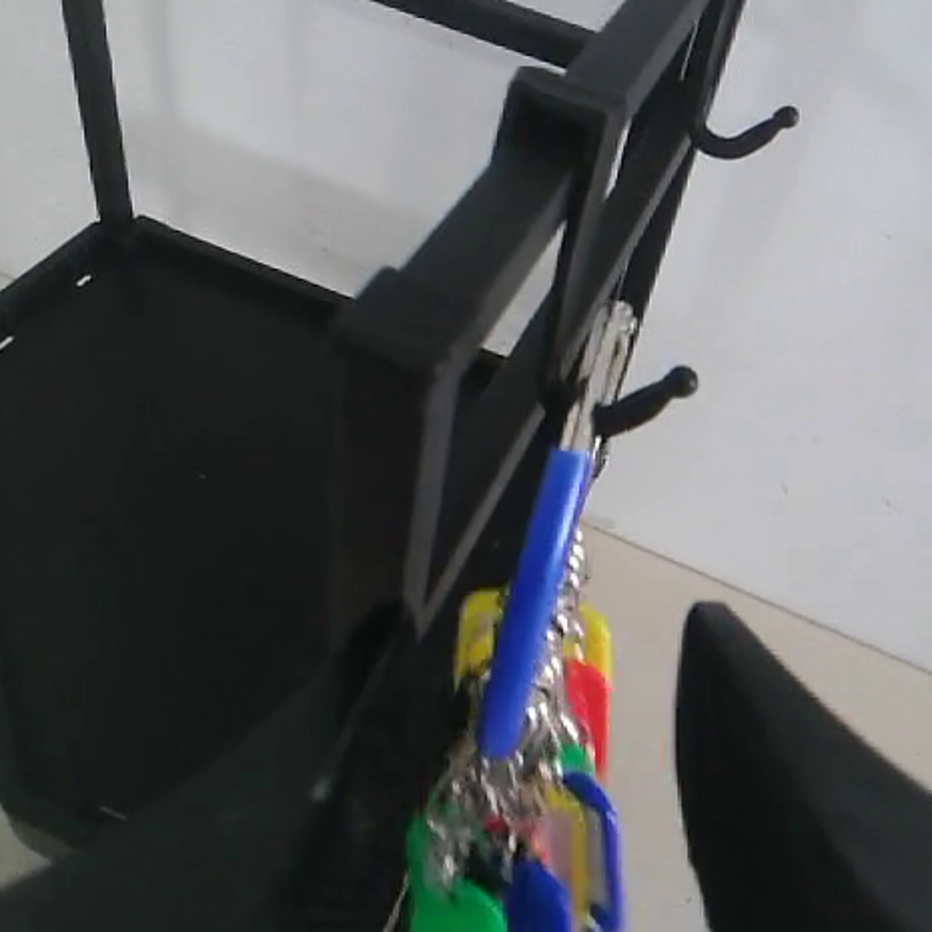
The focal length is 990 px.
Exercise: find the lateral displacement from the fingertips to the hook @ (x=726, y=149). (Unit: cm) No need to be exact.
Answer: 4 centimetres to the right, more or less.
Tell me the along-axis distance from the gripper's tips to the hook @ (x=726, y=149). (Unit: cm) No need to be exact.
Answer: 14 centimetres along the approach axis.
